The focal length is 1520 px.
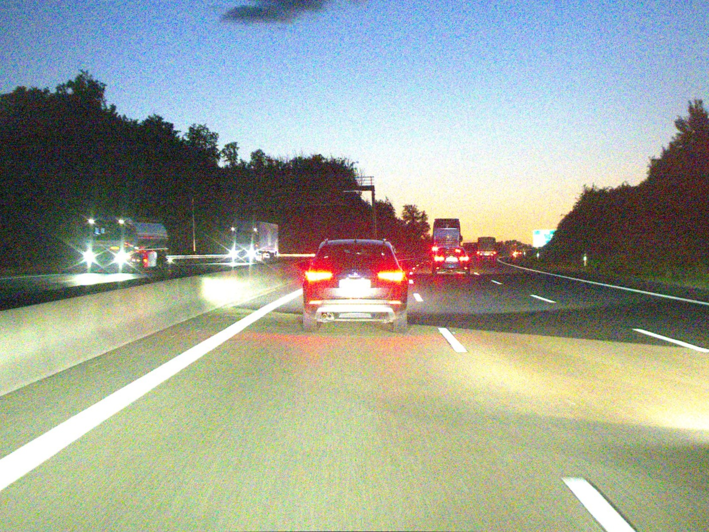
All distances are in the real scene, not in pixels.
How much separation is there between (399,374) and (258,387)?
2344mm

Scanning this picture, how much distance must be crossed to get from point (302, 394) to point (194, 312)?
45.2 ft

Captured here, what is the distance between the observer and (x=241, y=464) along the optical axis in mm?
10473

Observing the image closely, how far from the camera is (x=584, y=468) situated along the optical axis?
10457mm

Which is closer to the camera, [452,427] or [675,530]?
[675,530]

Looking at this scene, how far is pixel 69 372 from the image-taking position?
56.1 feet

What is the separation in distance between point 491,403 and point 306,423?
257 centimetres

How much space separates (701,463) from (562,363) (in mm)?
8905

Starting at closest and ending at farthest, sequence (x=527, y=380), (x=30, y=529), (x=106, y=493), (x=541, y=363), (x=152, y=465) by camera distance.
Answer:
(x=30, y=529) < (x=106, y=493) < (x=152, y=465) < (x=527, y=380) < (x=541, y=363)

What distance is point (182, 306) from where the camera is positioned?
2801 centimetres

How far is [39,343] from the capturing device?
1653cm

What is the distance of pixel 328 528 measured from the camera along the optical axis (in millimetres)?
8213

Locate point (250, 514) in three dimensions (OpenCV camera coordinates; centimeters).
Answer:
(-59, 140, 860)

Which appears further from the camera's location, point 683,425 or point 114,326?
point 114,326

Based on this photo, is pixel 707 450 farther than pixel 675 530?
Yes

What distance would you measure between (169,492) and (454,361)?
10809mm

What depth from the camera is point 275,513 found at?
8668 millimetres

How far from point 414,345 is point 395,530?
583 inches

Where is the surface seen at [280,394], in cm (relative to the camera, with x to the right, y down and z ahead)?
(-75, 130, 1539)

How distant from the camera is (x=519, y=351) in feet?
71.7

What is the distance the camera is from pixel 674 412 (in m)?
14.1

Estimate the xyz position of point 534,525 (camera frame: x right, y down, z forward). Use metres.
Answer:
(0.99, 1.42, 8.39)

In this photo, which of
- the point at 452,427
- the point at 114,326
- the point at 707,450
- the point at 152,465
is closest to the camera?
the point at 152,465
